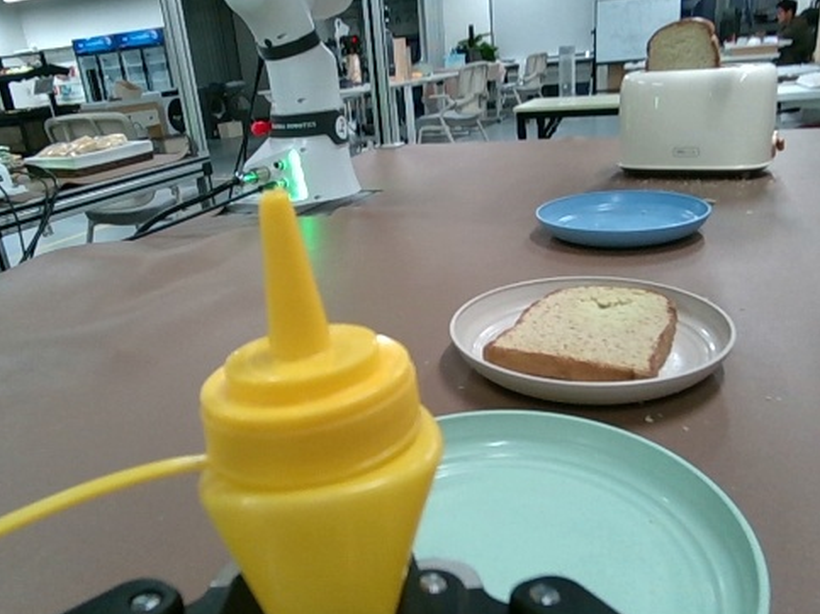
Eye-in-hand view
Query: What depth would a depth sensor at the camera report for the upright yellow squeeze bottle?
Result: About 4.0 inches.
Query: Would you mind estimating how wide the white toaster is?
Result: About 6.1 inches.
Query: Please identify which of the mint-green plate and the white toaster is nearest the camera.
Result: The mint-green plate.
